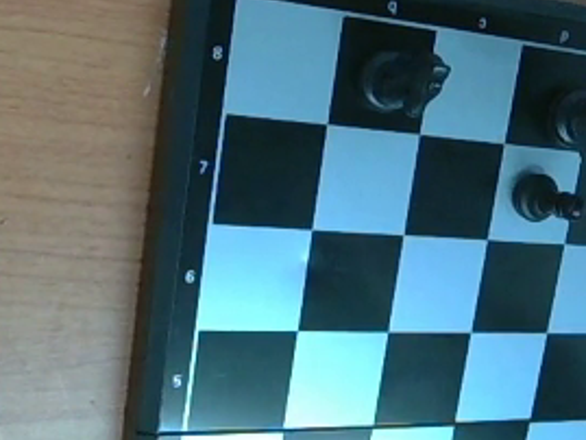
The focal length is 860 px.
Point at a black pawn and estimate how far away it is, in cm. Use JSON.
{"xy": [539, 199], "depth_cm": 27.2}
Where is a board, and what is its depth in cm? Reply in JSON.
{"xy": [412, 399], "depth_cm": 27.9}
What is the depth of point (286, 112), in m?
0.244
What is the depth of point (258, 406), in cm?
26.1
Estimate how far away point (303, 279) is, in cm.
25.7
